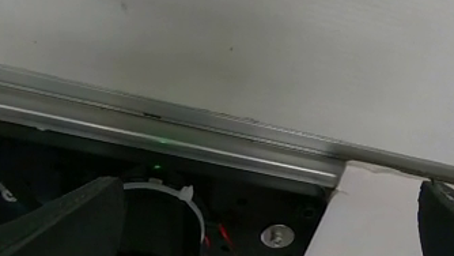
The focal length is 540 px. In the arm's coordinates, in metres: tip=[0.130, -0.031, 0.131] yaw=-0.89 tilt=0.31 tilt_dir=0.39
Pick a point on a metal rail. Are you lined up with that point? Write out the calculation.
Metal rail: pixel (135, 120)
Where the gripper would land: (253, 19)
Error right in the picture ≈ -0.065 m
Error up in the picture ≈ -0.056 m
Picture right, in the arm's axes = (cos(yaw), sin(yaw)) = (cos(-0.89), sin(-0.89)) = (0.629, -0.777)
Picture up, in the arm's axes = (-sin(yaw), cos(yaw)) = (0.777, 0.629)
Move = error right × picture right + error up × picture up = -0.065 × (0.629, -0.777) + (-0.056) × (0.777, 0.629) = (-0.084, 0.015) m
New position = tip + move = (0.130, -0.031) + (-0.084, 0.015) = (0.046, -0.016) m
Distance to move = √((-0.084)² + 0.015²) = 0.085 m
Lined up (within 0.02 m)? 0.085 ≥ 0.02, so no
